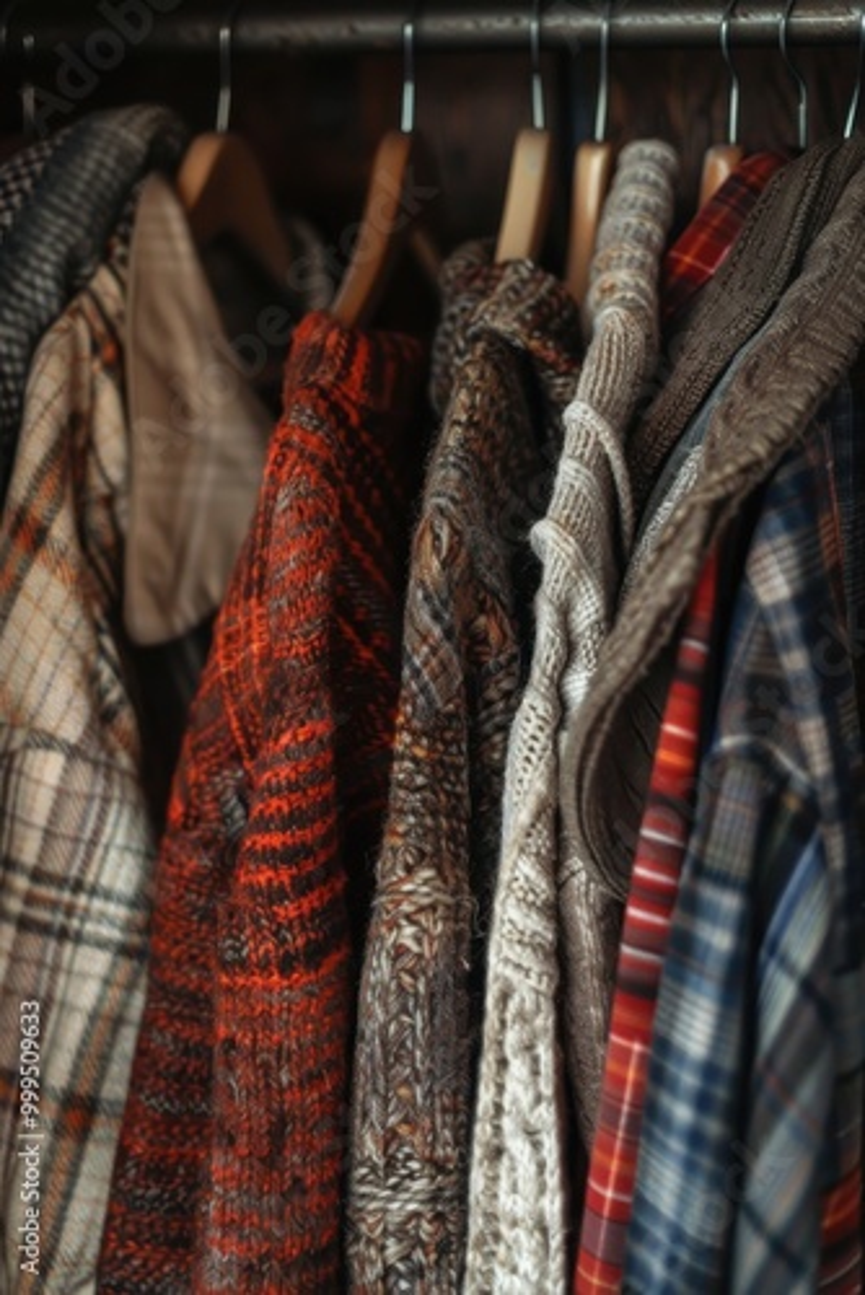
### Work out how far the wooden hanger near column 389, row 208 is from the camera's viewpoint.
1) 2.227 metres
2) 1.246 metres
2) 1.246 metres

